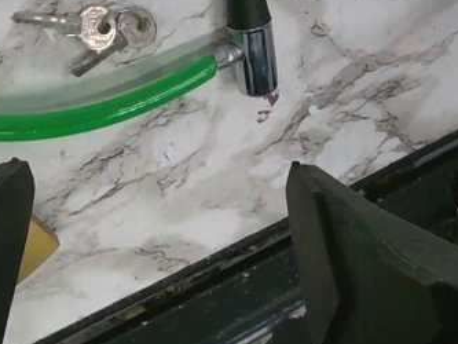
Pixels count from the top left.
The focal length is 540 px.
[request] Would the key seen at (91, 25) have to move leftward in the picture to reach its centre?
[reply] no
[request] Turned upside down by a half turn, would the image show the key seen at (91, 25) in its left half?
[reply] no
